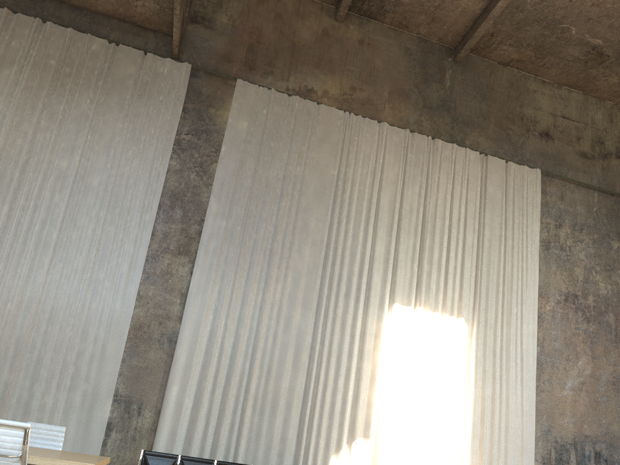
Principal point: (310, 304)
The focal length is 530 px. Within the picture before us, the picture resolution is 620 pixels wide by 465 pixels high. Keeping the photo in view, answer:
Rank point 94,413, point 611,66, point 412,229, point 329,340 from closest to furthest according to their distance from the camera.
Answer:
1. point 94,413
2. point 329,340
3. point 412,229
4. point 611,66

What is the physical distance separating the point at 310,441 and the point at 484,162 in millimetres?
7865

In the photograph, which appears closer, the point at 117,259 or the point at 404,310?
the point at 117,259

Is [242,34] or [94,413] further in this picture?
[242,34]

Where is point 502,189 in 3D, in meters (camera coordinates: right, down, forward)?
(4.61, -2.75, 12.77)

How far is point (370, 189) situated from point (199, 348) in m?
5.12

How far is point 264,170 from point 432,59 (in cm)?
561

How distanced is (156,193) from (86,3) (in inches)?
171

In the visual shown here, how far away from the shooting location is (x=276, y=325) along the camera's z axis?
10.5 meters

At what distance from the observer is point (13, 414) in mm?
8935

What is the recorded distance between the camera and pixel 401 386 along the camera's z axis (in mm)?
10863

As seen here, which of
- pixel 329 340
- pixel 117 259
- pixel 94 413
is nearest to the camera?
pixel 94 413

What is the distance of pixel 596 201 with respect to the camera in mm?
13688

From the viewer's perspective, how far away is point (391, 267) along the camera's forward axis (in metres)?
11.5

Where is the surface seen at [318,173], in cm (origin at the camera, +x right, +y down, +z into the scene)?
(18, -284, 1152)

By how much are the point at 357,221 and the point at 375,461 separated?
4.99 meters

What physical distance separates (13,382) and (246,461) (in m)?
4.20

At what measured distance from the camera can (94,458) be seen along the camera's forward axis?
5.54 m

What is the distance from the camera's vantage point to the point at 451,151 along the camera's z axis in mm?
12616

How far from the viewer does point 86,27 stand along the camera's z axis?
36.3 feet

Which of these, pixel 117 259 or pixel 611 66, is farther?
pixel 611 66

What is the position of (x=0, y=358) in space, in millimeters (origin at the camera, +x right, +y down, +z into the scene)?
(-5234, 919, 9011)

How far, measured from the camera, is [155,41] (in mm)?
11400
